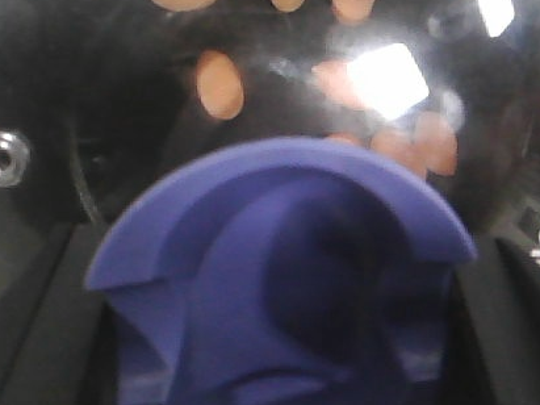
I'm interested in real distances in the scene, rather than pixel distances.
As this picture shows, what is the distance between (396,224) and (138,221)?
0.04 meters

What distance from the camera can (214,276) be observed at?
0.10m

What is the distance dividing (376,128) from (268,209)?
6.25 inches

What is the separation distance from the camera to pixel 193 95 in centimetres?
24.2

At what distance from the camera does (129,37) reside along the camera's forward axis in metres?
0.23

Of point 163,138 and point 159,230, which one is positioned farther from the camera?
point 163,138

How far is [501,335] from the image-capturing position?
0.300 feet

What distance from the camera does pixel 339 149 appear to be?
8.9cm

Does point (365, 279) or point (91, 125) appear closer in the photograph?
point (365, 279)

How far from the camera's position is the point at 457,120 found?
0.806 ft

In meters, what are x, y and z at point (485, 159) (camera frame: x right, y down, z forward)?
(0.080, -0.016, 0.240)

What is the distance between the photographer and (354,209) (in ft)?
0.32

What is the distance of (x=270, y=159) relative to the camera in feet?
0.29

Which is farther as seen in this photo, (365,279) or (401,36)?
(401,36)

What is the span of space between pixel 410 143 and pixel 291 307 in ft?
0.52

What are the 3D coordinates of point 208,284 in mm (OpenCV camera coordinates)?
(-10, 13, 103)

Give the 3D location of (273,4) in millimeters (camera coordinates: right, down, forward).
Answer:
(1, -74, 234)

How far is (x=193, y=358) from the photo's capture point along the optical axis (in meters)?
0.10

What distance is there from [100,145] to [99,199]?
21mm

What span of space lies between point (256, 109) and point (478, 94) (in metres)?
0.08
